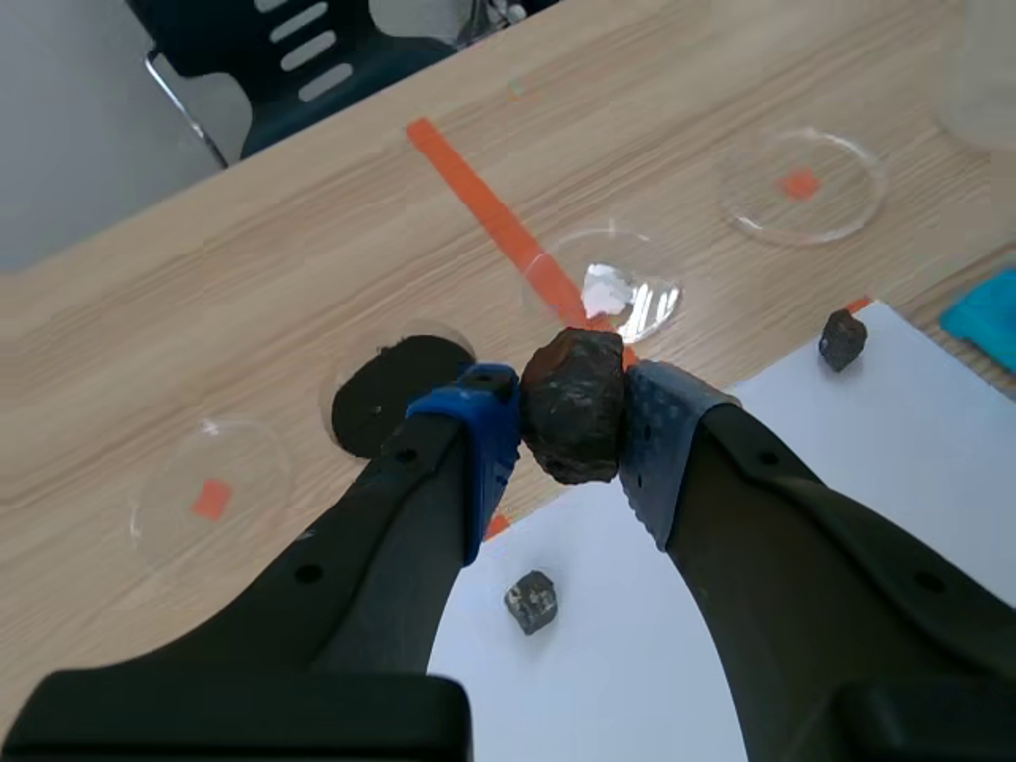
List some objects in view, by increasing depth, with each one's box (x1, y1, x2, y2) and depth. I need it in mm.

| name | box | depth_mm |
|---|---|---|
| white paper sheet | [430, 305, 1016, 762] | 246 |
| orange tape strip | [190, 479, 232, 521] | 327 |
| clear petri dish | [130, 419, 292, 581] | 331 |
| black round disc | [332, 335, 475, 457] | 339 |
| clear petri dish | [524, 225, 681, 344] | 344 |
| clear petri dish | [719, 127, 887, 246] | 367 |
| orange tape strip | [406, 119, 638, 367] | 368 |
| dark green chair | [127, 0, 456, 167] | 1046 |

